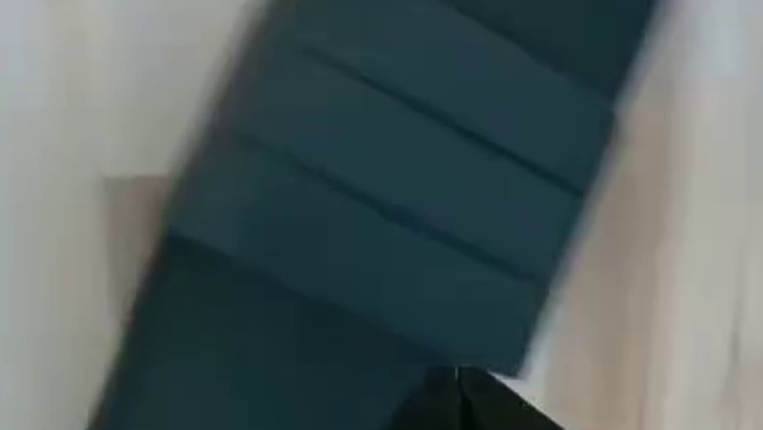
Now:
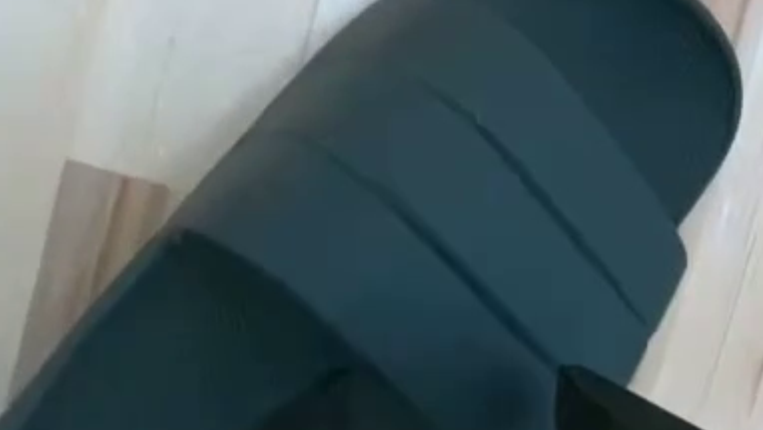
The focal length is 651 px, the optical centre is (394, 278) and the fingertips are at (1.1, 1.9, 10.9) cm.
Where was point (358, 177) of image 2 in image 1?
[270, 142]
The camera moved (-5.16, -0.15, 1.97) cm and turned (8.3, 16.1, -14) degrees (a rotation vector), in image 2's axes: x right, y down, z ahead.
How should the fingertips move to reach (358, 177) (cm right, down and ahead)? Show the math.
Match in image 1: (270, 142)
Lens distortion: small
Without the rotation = (270, 142) rotated by (-8.3, -16.1, 14) degrees = (101, 179)
Shift in x = 101 - 358 = -257 px
Pixels from centre = 101 - 394 = -293 px
Depth = (focal length × move right - pixels from centre × move ahead) / shift = (651 × (-5.16) - (-293) × 1.97) / (-257) = (-3359.16 - (-577.21)) / (-257) = -2781.95 / (-257) = 10.8 cm
Right of the camera = (x - centre x) × depth / focal length = (358 - 394) × 10.8 / 651 = -0.6 cm
Down from the camera = (y - centre y) × depth / focal length = (177 - 278) × 10.8 / 651 = -1.7 cm
Offset = (right, down, depth) - fingertips = (-0.6, -1.7, 10.8) - (1.1, 1.9, 10.9) = (-1.7, -3.6, -0.1) cm
Between the fingers? no
